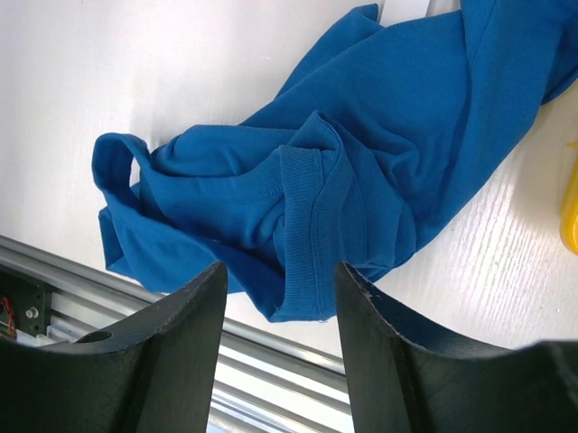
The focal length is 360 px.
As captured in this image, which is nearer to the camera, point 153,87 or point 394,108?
point 394,108

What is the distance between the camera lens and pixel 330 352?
1.008ft

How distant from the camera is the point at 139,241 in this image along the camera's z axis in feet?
0.981

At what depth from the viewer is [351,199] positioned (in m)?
0.225

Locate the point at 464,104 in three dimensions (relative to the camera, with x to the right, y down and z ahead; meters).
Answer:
(0.114, -0.075, 0.228)

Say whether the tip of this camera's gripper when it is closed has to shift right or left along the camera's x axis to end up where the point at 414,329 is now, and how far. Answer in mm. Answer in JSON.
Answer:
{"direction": "right", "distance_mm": 32}

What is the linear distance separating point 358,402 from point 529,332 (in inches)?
8.53

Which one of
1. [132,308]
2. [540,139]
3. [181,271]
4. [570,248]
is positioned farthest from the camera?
[132,308]

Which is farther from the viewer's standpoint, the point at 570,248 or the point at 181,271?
the point at 181,271

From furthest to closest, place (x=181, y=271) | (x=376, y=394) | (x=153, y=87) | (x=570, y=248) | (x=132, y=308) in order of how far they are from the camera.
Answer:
(x=132, y=308), (x=153, y=87), (x=181, y=271), (x=570, y=248), (x=376, y=394)

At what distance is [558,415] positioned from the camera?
3.3 cm

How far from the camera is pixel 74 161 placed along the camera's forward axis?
37.7cm

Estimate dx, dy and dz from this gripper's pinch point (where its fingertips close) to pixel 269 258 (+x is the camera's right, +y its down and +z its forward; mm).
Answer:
(-12, 11, 137)

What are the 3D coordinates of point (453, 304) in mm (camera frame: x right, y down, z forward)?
(125, 64, 267)

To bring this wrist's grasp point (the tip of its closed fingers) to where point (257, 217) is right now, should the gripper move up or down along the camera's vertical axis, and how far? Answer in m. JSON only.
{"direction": "up", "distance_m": 0.021}

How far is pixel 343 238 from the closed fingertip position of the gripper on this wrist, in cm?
8.8

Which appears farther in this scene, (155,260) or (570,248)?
(155,260)

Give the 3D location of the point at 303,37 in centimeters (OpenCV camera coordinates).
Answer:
(1.2, -14.3, 27.6)

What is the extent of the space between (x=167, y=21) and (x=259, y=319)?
0.284m

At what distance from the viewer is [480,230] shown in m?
0.253

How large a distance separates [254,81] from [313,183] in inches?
5.53

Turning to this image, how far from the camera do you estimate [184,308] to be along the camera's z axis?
9.2cm

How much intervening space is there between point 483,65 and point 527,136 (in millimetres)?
62

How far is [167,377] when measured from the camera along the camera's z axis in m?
0.073

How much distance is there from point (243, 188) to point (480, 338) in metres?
0.211

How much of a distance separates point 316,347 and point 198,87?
254mm

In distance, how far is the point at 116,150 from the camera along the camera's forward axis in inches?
11.52
